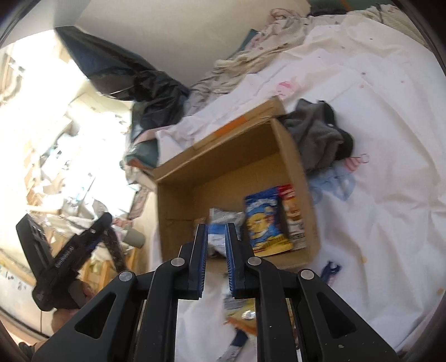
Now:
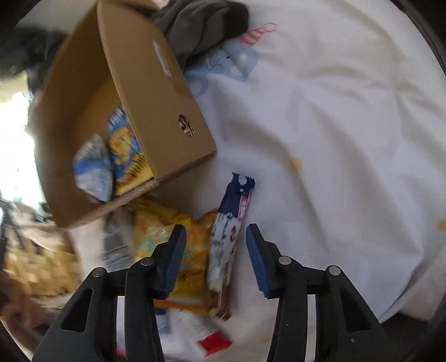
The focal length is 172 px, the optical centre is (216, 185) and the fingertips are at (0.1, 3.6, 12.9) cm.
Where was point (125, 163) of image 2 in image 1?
[258, 238]
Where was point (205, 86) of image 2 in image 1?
[320, 198]
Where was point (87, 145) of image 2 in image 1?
[226, 214]
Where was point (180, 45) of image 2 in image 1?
[308, 161]
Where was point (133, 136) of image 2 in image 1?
[270, 223]
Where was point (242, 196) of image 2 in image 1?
[331, 274]
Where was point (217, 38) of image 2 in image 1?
[331, 160]
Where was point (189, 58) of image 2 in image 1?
[311, 171]
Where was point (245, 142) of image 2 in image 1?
[339, 243]
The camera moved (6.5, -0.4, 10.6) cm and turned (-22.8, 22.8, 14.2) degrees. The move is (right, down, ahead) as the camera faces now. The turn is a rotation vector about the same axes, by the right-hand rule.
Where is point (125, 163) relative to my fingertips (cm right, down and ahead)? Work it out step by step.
Same point in image 1: (258, 238)
Lens distortion: too large to triangulate
Depth by eye ≈ 17.1 cm
Right of the camera ≈ -10.1 cm
Down from the camera ≈ -2.4 cm
Offset = (right, down, depth) − fingertips = (-10.1, -2.4, 17.1) − (0.1, 3.6, 12.9) = (-10.2, -6.0, 4.2) cm
Between the fingers? no
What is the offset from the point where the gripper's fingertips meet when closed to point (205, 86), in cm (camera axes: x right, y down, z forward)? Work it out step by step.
Same point in image 1: (320, 198)
Lens distortion: too large to triangulate
Depth by eye ≈ 17.0 cm
Right of the camera ≈ -1.1 cm
Down from the camera ≈ -11.1 cm
Offset = (right, down, depth) − fingertips = (-1.1, -11.1, 17.0) − (0.1, 3.6, 12.9) = (-1.2, -14.7, 4.1) cm
Between the fingers? no
